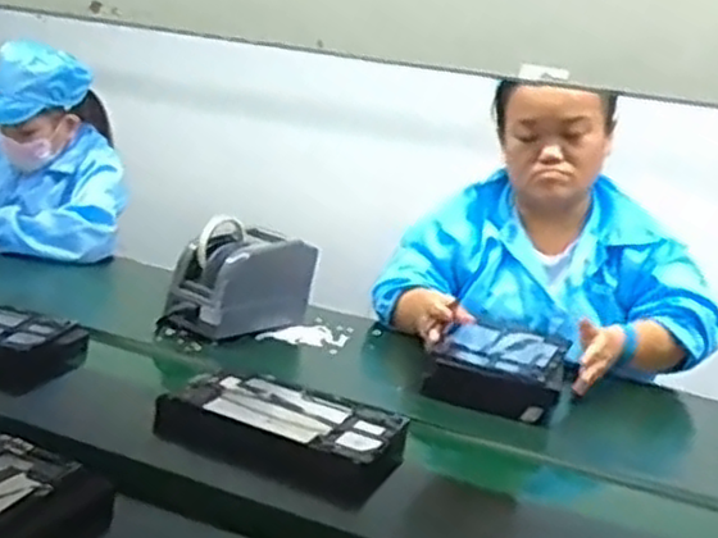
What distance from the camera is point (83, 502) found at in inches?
27.72

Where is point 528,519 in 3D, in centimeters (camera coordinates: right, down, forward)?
(23.6, 35.6, 128.5)

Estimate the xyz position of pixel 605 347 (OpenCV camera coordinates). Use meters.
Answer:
(0.325, 0.107, 1.234)

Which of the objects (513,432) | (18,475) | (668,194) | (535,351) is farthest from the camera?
(668,194)

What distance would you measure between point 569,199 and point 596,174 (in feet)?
0.236

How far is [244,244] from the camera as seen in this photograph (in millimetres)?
1267

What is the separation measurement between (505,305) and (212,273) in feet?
1.471

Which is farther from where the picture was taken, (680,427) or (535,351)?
(680,427)

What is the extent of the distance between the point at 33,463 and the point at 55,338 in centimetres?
36.5

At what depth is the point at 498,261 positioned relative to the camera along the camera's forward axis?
1.390 metres

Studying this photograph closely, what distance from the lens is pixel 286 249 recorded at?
126.4 centimetres

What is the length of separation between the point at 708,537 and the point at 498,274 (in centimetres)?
45.1

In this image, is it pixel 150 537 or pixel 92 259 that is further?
pixel 92 259

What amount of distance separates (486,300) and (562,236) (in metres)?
0.148

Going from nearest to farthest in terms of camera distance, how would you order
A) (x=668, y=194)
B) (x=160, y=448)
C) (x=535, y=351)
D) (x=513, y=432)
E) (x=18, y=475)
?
(x=18, y=475) < (x=160, y=448) < (x=513, y=432) < (x=535, y=351) < (x=668, y=194)

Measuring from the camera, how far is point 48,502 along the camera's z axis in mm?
690

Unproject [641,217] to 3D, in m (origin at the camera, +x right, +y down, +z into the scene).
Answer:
(0.409, -0.075, 1.367)

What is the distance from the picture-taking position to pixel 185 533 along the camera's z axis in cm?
73.4

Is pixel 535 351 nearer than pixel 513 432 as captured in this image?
No

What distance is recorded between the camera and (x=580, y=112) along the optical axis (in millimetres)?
1309

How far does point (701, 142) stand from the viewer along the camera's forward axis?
137.6 centimetres

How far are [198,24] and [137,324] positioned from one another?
1.295 meters

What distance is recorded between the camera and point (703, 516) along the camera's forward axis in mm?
1202
